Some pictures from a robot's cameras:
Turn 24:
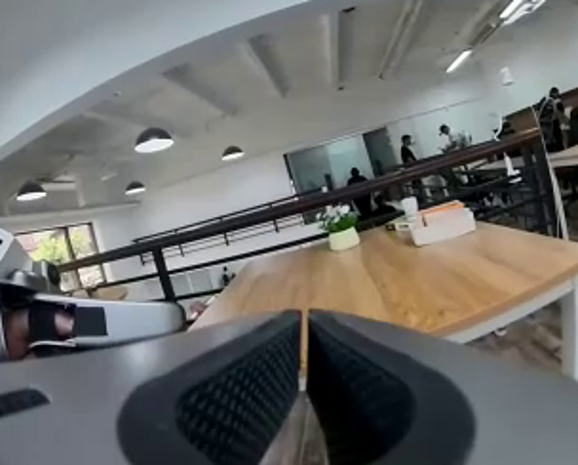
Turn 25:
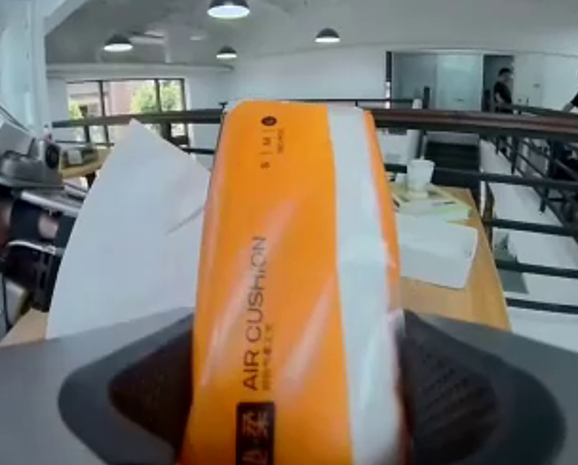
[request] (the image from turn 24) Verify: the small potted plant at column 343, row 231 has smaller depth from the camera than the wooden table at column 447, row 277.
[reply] no
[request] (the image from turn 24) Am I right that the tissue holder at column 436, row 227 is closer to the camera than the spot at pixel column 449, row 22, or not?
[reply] yes
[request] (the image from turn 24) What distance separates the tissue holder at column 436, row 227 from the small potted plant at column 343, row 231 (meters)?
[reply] about 0.42 m
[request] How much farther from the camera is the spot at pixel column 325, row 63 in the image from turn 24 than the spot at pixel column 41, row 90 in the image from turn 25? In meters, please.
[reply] 3.38 m
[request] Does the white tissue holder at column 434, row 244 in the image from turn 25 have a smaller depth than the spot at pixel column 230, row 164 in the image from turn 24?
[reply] yes
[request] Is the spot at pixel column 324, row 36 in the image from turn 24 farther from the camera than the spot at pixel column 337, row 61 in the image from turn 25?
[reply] no
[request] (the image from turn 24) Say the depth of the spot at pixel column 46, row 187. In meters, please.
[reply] about 4.58 m
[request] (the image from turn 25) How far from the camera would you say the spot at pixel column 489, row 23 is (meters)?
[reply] about 4.51 m
